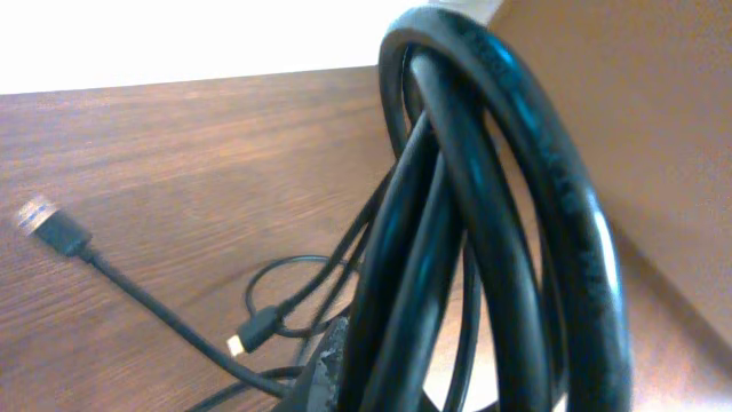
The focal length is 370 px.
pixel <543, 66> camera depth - 30 in
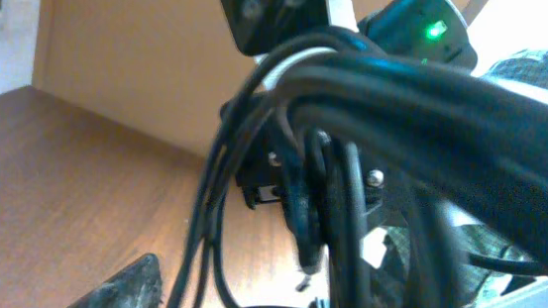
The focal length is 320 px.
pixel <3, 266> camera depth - 15 in
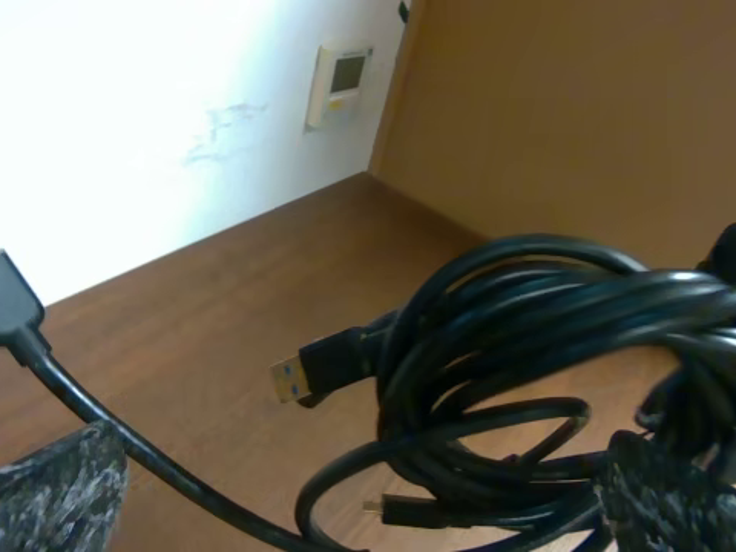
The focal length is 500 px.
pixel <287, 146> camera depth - 30 in
